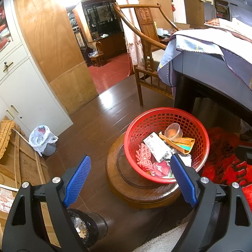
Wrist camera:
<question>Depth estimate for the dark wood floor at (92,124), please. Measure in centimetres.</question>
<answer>Estimated at 117 centimetres.</answer>
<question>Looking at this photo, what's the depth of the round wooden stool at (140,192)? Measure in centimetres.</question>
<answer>The round wooden stool at (140,192) sits about 35 centimetres away.</answer>
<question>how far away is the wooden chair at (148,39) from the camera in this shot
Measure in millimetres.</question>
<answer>About 571 millimetres from the camera.</answer>
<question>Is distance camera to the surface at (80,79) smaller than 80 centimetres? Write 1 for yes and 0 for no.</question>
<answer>0</answer>
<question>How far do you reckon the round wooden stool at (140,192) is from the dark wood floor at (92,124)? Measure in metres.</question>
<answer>My estimate is 0.93 metres.</answer>
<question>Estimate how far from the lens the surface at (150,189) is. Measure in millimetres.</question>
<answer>Depth: 352 millimetres.</answer>
